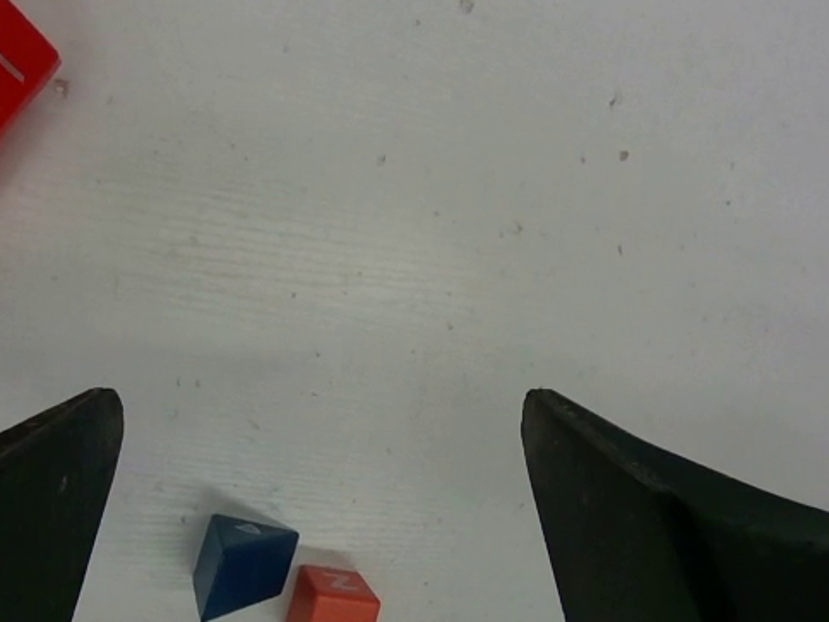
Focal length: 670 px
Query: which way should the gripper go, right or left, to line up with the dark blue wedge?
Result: left
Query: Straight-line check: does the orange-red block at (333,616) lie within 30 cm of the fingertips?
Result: yes
